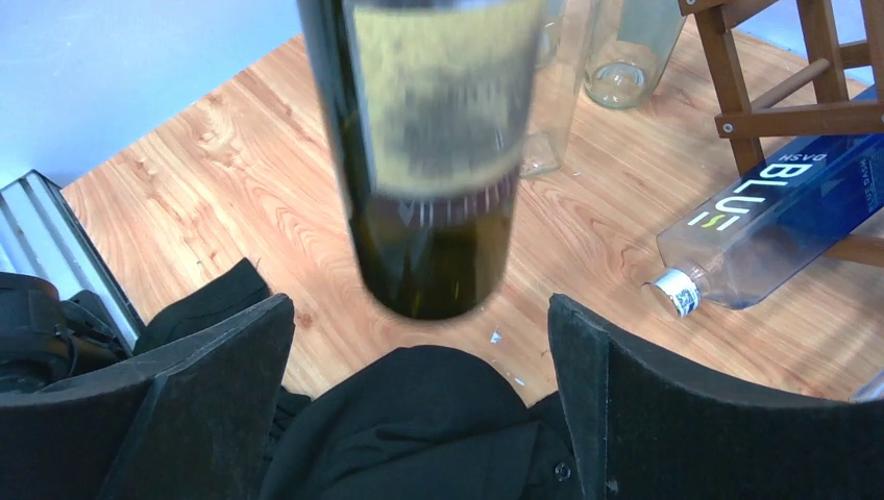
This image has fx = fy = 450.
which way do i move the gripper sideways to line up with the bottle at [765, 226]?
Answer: right
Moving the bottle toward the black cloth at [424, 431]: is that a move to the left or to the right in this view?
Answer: left
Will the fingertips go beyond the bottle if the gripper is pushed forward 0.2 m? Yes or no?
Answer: yes
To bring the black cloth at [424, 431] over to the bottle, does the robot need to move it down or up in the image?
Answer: up
